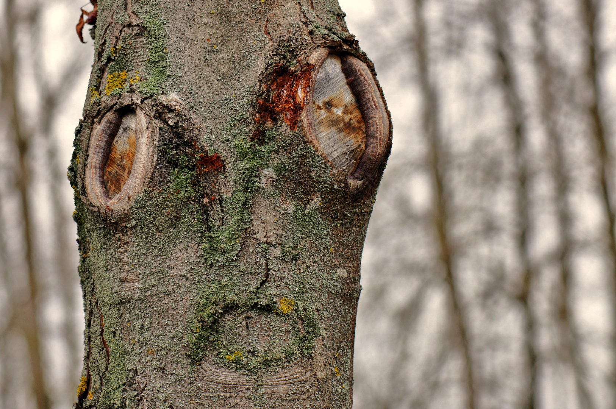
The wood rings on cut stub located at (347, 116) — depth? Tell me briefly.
I'd say 0.458 meters.
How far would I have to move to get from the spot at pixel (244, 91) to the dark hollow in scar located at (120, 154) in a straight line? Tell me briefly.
Somewhere around 0.098 meters.
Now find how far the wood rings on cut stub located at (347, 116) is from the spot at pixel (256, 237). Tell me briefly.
Straight line: 0.108 meters.
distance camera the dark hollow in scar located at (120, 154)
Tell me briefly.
I'd estimate 0.453 meters.
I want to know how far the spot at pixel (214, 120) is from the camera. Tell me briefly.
That's 0.448 meters.
